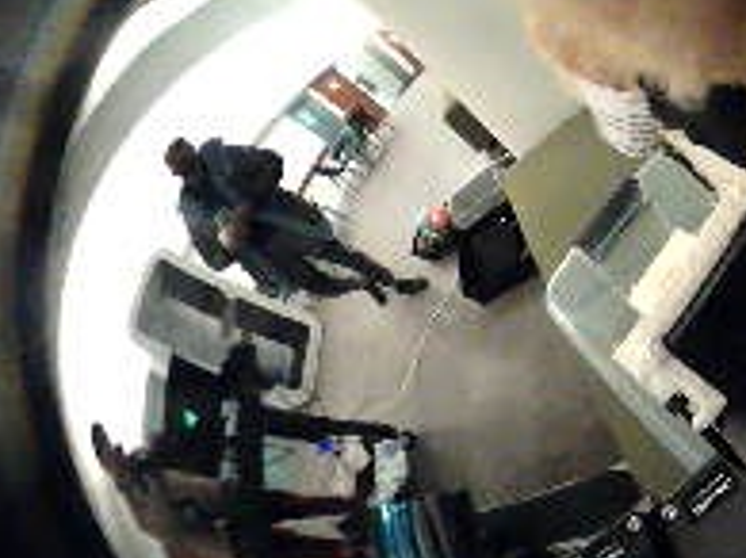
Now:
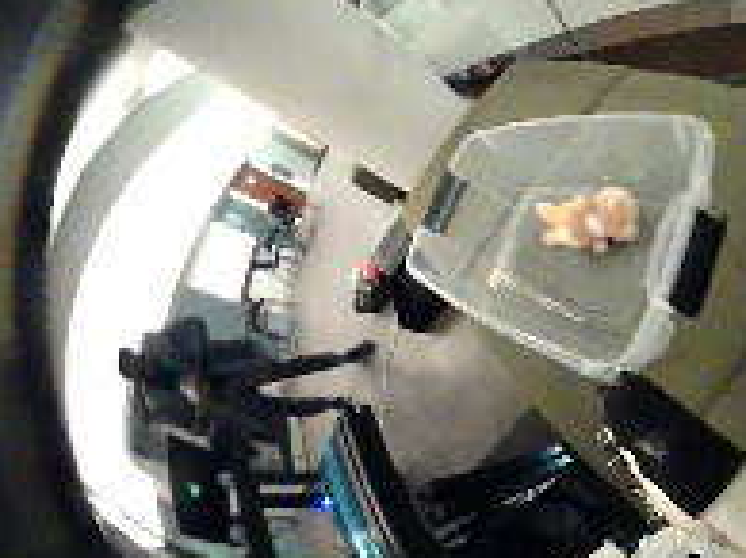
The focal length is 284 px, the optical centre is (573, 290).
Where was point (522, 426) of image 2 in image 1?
[601, 484]
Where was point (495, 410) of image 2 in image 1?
[543, 416]
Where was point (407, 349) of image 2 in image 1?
[462, 314]
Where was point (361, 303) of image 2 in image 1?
[420, 246]
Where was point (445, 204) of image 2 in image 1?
[618, 223]
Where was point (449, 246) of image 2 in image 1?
[603, 278]
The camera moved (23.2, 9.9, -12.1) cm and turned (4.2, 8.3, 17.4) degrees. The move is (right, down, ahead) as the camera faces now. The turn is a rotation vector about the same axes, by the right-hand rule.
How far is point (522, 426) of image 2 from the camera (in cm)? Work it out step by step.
Same point in image 1: (601, 484)
Lens distortion: too large to triangulate
Estimated depth ≈ 62.6 cm
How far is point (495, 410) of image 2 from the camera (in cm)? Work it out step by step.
Same point in image 1: (543, 416)
Lens distortion: too large to triangulate
Estimated depth ≈ 112.8 cm
